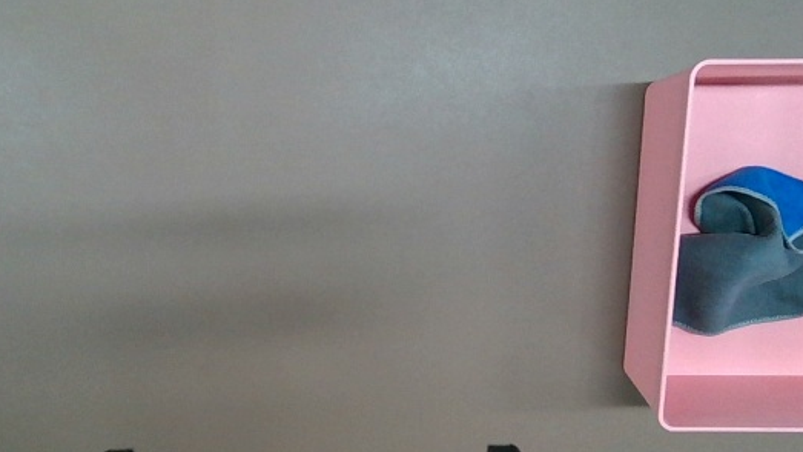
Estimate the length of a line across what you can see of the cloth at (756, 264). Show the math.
Physical span ~ 15.8 cm
Opposite edges: (756, 166), (756, 322)
Span in pixels = 322 - 166 = 156 px
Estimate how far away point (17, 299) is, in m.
0.634
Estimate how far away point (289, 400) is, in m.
0.644
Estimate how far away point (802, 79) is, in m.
0.553
